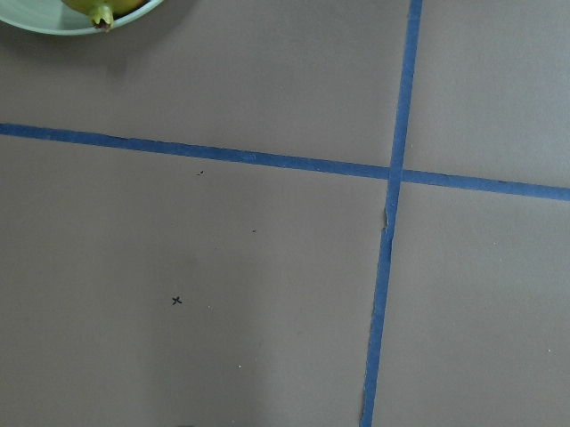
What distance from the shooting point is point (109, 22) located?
29.3cm

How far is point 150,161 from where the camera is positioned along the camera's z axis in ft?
1.116

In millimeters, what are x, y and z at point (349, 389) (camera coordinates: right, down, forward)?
(52, 146, 339)

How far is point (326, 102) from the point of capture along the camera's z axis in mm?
340

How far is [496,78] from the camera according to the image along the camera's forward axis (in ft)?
1.115

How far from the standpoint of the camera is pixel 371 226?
0.339 metres

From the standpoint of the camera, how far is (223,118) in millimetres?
340

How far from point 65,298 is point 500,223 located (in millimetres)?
365

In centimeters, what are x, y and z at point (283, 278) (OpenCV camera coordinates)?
(-0.2, 5.5, 33.9)

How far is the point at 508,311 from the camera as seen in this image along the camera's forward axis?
33.9cm

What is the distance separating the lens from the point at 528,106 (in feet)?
1.115

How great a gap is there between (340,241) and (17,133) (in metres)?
0.282

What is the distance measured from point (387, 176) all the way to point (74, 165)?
0.259 meters

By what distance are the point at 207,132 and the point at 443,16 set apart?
0.217 meters

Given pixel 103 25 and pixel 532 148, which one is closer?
pixel 103 25

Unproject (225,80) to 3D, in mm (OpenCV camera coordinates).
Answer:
(-50, -109, 340)

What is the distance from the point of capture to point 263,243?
340 millimetres

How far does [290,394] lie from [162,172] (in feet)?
0.695

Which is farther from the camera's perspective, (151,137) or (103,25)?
(151,137)

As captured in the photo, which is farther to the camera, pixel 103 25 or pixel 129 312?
pixel 129 312

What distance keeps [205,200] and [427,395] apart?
0.243m
